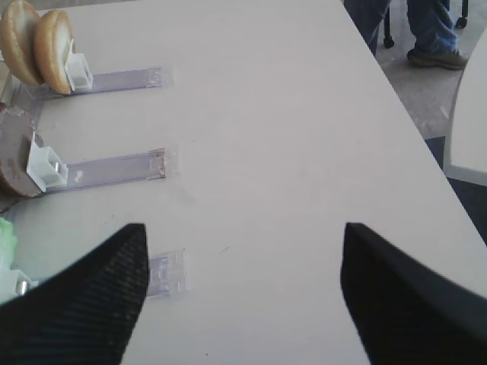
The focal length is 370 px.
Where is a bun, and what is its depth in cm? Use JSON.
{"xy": [53, 38], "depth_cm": 41.2}
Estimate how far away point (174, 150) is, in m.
0.418
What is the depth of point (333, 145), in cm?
42.1
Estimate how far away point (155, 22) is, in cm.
57.8
